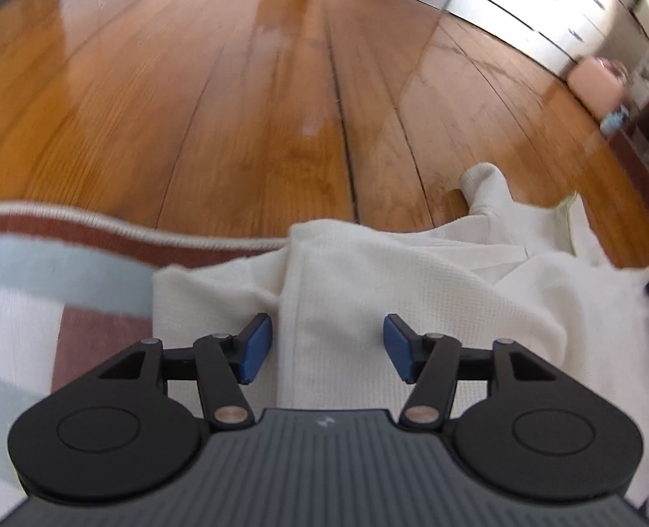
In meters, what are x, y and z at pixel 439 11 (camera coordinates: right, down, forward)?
(0.400, -0.877, 0.827)

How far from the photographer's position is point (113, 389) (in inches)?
2.54

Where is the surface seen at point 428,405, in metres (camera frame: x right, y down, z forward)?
(0.024, 0.033, 0.067)

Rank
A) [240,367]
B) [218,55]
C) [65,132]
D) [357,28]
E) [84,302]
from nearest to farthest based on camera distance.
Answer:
1. [240,367]
2. [84,302]
3. [65,132]
4. [218,55]
5. [357,28]

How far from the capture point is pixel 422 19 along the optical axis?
2.217 ft

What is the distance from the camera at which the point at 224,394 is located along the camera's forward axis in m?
0.072

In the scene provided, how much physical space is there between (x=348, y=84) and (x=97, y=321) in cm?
35.4

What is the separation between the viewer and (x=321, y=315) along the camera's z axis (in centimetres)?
15.5

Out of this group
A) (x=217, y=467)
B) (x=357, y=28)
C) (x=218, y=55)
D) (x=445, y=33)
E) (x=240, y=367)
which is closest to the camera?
(x=217, y=467)

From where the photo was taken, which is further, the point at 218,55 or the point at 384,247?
the point at 218,55

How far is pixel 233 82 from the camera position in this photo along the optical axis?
29.0 cm

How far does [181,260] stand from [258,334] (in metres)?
0.086

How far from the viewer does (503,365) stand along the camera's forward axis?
0.081 metres

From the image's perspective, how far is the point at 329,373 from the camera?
15.3 cm

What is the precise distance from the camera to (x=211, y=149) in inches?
9.36

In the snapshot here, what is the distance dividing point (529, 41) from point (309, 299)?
1416 millimetres

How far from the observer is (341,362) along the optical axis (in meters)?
0.155

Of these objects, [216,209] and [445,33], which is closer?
[216,209]

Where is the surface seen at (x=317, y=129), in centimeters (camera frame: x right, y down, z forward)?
(-0.7, -12.4, 28.4)

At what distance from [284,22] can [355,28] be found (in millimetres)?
141

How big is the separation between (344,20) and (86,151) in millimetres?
516

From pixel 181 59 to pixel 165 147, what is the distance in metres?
0.160

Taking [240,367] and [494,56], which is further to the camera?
[494,56]
